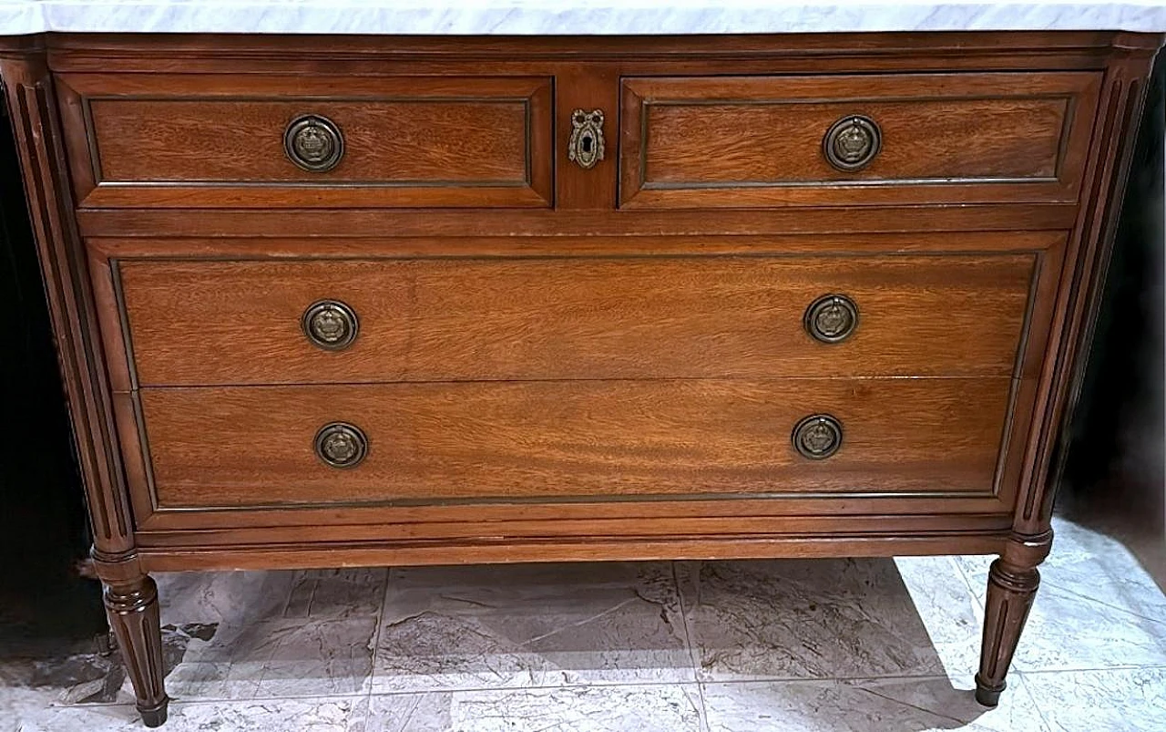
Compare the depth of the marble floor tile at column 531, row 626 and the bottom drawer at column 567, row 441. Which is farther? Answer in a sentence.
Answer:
For the marble floor tile at column 531, row 626 versus the bottom drawer at column 567, row 441, the deeper object is the marble floor tile.
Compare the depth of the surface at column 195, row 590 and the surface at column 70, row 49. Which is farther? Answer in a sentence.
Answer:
For the surface at column 195, row 590 versus the surface at column 70, row 49, the deeper object is the surface at column 195, row 590.
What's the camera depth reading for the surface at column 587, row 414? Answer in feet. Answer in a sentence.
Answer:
From the lens, the surface at column 587, row 414 is about 6.3 ft away.
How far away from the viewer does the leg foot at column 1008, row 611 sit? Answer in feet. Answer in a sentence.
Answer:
The range from the camera to the leg foot at column 1008, row 611 is 6.7 ft.
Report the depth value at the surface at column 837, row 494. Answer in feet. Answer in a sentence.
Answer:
Looking through the camera, the surface at column 837, row 494 is about 6.5 ft away.
